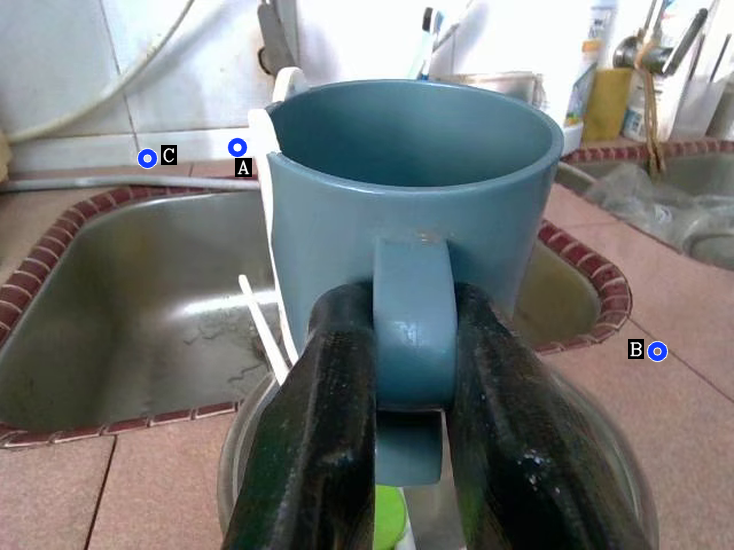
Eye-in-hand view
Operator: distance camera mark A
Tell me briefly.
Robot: Around 55.8 centimeters.
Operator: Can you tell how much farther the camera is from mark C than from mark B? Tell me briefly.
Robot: 27.6 centimeters.
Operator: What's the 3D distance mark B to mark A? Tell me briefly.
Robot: About 48.3 centimeters.
